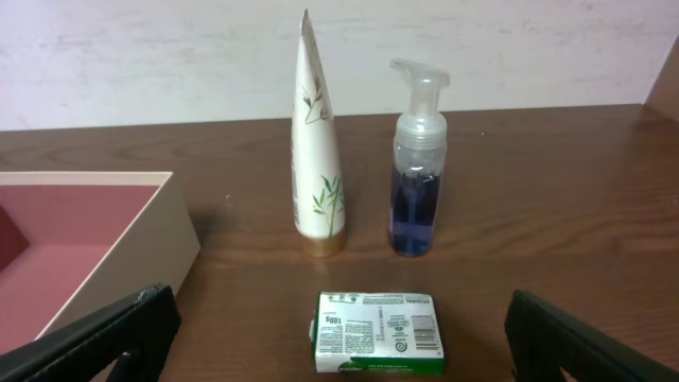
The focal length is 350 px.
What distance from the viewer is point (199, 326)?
0.903 feet

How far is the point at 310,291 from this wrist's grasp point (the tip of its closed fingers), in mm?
213

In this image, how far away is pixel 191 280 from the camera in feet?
1.030

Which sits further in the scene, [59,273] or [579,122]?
[579,122]

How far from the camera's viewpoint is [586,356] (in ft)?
0.216

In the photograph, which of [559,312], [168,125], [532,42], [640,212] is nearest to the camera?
[559,312]

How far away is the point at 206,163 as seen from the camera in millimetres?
485

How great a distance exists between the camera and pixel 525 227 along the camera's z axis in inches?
14.00

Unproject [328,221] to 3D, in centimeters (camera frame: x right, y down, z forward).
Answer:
(-0.7, 2.8, 31.0)

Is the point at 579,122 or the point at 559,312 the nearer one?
the point at 559,312

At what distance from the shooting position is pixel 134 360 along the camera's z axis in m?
0.080

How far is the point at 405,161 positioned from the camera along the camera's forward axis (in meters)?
0.285

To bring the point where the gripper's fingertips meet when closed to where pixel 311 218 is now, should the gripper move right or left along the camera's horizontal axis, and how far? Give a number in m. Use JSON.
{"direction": "left", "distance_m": 0.022}

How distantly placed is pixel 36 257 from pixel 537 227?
513mm

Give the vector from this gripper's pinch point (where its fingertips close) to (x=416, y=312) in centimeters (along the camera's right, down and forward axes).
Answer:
(5.8, 5.4, 15.3)

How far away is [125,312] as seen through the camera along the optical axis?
0.079 meters

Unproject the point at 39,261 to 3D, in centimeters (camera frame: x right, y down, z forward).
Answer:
(-29.6, 7.2, 34.0)

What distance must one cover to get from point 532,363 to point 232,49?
55.5 cm

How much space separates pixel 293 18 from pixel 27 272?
44.2 cm

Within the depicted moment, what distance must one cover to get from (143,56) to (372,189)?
0.419m

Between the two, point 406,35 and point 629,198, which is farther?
point 406,35

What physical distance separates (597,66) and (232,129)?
610mm

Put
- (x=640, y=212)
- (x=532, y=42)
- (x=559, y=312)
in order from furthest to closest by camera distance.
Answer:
(x=532, y=42), (x=640, y=212), (x=559, y=312)

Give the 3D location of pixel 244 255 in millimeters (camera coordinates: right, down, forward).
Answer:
(-90, 65, 338)

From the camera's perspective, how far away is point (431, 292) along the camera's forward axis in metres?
0.295

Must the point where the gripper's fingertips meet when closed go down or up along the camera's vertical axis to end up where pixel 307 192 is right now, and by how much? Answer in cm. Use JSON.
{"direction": "up", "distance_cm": 3.2}

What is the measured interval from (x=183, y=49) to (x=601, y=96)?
70.0 cm
